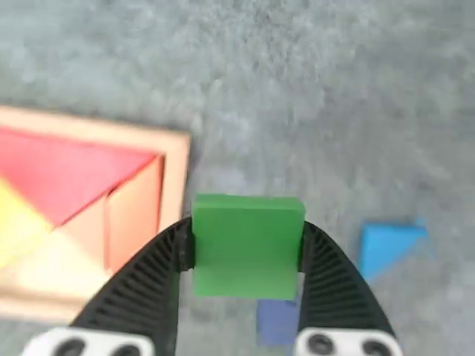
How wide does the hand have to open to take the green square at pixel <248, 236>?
Just about 0.037 m.
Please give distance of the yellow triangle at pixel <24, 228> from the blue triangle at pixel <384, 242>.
Roughly 0.181 m in a straight line.
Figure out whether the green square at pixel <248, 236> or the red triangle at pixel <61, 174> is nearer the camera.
The green square is in front.
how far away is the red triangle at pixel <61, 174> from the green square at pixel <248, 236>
Roughly 0.098 m.
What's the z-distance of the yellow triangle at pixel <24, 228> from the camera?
Estimated at 0.167 m.
